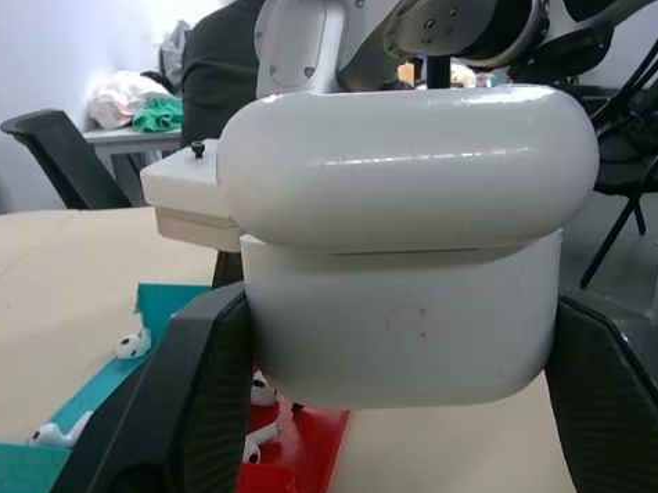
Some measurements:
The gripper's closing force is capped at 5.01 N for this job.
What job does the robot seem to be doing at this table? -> It seems to be sorting or moving white earbuds between the coloured trays.
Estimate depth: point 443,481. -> about 236 mm
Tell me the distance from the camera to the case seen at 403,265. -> about 80 mm
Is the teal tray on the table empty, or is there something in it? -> It isn't empty; it has small white earbud-like pieces in it.
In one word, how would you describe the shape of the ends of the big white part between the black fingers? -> Rounded
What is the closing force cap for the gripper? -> 5.01 N
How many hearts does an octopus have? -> An octopus has three hearts.
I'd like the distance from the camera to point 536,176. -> about 71 mm
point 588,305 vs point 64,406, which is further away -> point 64,406
